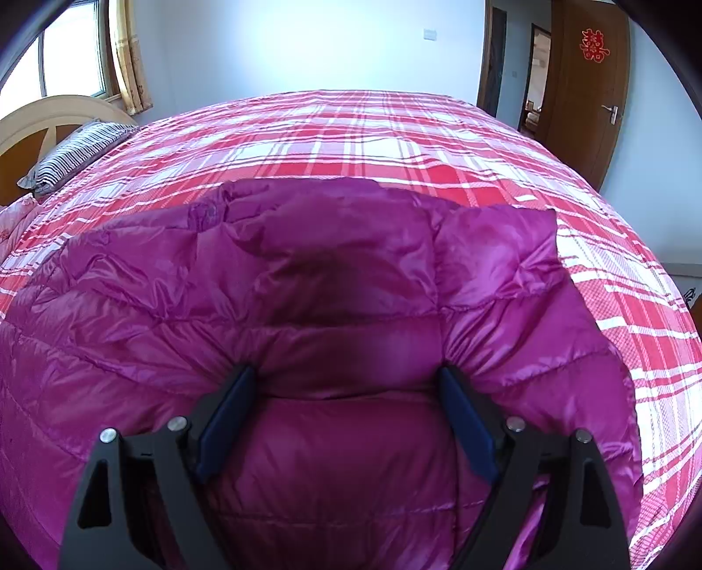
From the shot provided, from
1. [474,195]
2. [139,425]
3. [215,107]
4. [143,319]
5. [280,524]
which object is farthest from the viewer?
[215,107]

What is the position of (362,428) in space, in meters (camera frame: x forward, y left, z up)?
(0.093, -0.007, -0.049)

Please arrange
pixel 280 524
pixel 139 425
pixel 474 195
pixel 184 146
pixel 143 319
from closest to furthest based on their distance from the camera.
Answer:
pixel 280 524
pixel 139 425
pixel 143 319
pixel 474 195
pixel 184 146

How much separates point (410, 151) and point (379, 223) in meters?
0.244

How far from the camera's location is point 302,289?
0.113m

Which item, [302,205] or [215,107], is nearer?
[302,205]

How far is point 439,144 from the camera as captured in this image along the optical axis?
32.5 cm

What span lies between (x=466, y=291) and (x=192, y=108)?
2.404 m

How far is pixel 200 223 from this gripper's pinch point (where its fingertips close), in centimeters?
11.5

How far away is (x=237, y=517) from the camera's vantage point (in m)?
0.062

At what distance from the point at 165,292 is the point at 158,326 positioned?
19mm

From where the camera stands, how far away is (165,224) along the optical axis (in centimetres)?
13.4

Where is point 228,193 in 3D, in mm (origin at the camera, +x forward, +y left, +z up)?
(138, 67, 61)

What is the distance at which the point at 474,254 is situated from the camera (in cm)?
11.5

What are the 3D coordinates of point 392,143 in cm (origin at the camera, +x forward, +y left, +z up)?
(31.3, -6.5, 20.8)

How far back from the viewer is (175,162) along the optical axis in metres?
0.346

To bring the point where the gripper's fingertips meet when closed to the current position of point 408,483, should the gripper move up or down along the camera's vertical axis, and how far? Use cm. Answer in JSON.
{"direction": "down", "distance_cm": 2.7}

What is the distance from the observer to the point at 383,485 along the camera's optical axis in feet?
0.245

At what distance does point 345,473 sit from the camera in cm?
7.8

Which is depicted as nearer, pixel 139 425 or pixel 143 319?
pixel 139 425

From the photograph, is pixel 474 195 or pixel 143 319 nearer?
pixel 143 319

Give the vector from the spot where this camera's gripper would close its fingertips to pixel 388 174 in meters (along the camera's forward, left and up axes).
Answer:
(0.126, -0.046, 0.166)

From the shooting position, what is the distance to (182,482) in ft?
0.141

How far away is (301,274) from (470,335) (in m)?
0.080

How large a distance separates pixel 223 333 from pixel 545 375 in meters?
0.154

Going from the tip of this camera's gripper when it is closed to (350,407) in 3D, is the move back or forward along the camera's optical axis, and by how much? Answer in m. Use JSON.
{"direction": "back", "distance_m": 0.027}

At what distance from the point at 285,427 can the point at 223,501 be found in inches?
1.52
